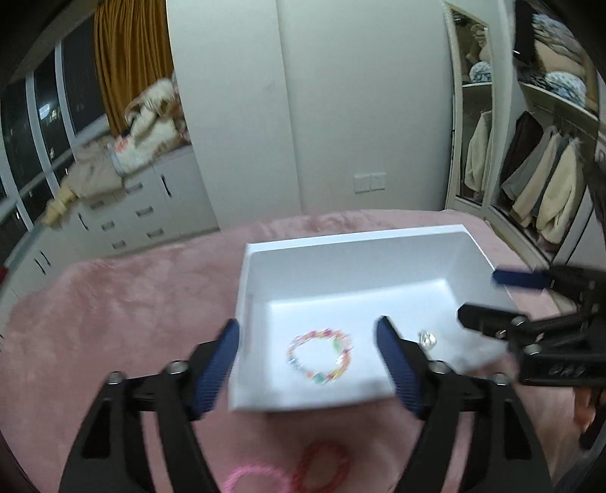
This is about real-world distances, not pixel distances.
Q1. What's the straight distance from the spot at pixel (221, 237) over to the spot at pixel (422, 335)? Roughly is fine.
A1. 397 mm

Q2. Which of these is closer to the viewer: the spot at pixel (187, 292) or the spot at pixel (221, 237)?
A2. The spot at pixel (187, 292)

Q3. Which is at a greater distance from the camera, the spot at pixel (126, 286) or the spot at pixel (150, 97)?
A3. The spot at pixel (150, 97)

